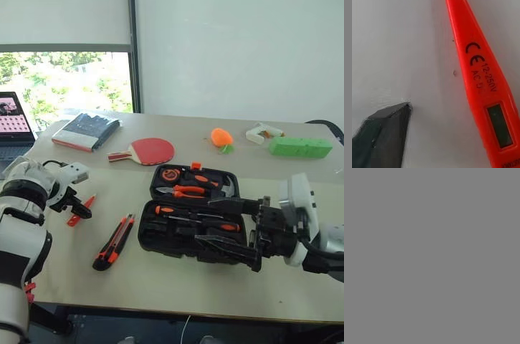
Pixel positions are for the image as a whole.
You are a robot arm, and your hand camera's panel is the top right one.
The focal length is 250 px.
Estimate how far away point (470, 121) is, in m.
0.096
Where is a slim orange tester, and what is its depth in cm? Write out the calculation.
Position in the image: (492, 110)
Opposite edges: (467, 92), (504, 79)
Span in the image = √((504 - 467)² + (92 - 79)²) = 39 px
Actual span ≈ 1.5 cm
Depth = focal length · actual span / span in the image = 250 · 1.5 / 39 = 9.6 cm
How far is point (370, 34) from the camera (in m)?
0.091
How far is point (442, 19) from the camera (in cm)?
9.1
